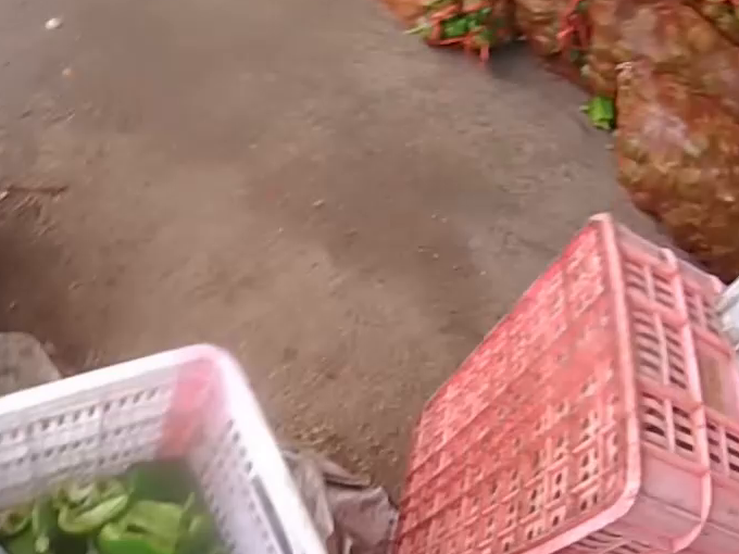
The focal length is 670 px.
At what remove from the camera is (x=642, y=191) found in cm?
163.3

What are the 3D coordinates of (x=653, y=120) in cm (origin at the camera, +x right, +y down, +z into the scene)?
(72.8, -41.0, 155.9)

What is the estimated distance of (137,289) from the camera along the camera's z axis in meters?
0.998

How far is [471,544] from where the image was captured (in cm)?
68.5

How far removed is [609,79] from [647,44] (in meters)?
0.181

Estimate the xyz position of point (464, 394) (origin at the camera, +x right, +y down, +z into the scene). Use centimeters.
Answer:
(12.9, 15.2, 88.0)

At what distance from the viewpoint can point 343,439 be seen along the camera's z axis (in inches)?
37.90

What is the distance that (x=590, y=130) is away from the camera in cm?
185.3

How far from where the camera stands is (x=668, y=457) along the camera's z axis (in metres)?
0.499

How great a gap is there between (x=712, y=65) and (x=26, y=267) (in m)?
1.666

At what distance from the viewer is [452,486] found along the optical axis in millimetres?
795

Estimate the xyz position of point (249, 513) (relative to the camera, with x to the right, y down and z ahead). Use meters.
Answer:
(-0.119, 0.243, 0.651)

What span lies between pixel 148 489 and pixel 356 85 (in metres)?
1.080

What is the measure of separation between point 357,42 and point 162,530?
130.1 centimetres

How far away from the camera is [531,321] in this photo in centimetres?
76.1

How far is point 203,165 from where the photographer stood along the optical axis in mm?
1199
